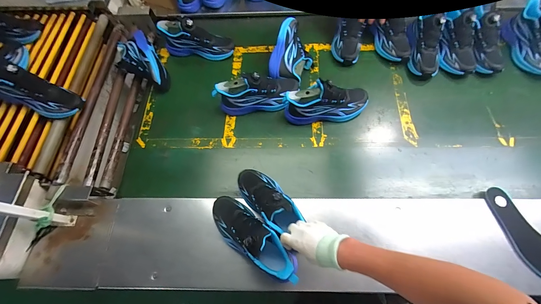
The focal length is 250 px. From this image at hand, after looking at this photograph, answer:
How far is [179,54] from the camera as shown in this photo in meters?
0.987

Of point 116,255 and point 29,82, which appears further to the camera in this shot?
point 29,82

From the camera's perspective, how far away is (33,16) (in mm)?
1043

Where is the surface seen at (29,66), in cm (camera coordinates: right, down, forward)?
(-87.1, -30.8, 89.7)

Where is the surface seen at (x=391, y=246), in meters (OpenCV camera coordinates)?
(0.324, 0.253, 0.665)

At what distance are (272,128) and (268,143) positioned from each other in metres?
0.086

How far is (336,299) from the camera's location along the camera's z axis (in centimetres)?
80.4

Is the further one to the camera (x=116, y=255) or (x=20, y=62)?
(x=20, y=62)

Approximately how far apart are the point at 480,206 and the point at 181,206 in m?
0.860

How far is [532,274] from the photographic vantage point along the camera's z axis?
2.110 ft

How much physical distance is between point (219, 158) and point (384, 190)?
1.747 feet

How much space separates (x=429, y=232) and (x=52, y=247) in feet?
3.422

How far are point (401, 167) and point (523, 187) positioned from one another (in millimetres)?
352

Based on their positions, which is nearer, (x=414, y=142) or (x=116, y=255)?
(x=116, y=255)

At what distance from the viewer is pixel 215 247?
0.688 m

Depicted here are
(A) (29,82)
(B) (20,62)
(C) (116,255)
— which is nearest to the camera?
(C) (116,255)

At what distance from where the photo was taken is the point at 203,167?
835 mm

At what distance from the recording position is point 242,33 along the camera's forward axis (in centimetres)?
110.7

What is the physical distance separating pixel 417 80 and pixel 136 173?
3.375 feet

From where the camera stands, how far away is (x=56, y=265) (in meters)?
0.669

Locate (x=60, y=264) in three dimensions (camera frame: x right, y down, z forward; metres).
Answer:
(-0.564, 0.302, 0.666)

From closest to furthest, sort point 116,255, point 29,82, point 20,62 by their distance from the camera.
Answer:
1. point 116,255
2. point 29,82
3. point 20,62

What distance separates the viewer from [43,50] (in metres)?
0.932
